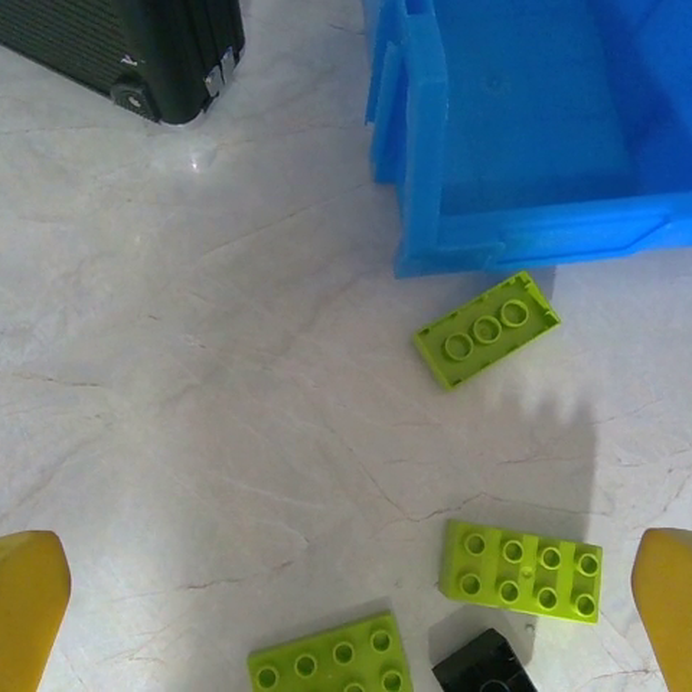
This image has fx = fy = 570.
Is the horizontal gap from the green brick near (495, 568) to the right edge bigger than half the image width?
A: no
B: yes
A
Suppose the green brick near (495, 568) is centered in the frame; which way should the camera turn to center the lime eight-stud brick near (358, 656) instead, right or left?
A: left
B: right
A
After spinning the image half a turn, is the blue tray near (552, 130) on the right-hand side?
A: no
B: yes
A
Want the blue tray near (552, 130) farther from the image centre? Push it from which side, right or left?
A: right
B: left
B
